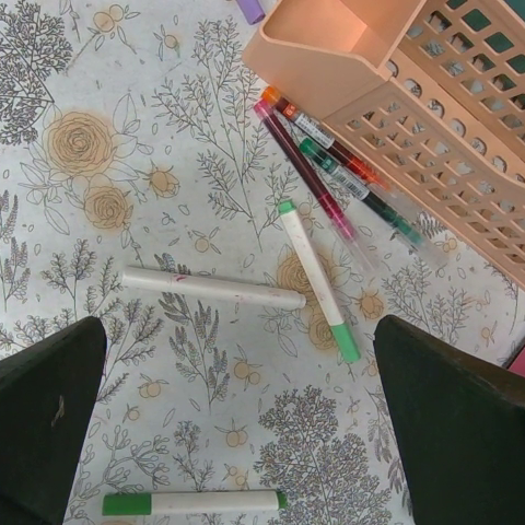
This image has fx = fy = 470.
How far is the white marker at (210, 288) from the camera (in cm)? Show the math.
Actual size ≈ 12.2 cm
Edge pixels: (122, 276), (305, 301)
Size in the image = √((305 − 122)² + (301 − 276)²) = 185 px
Distance = focal length × actual size / size in the image = 470 × 12.2 / 185 = 31.0 cm
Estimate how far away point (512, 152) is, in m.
0.368
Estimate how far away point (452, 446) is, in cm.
9.5
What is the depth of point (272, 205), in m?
0.325
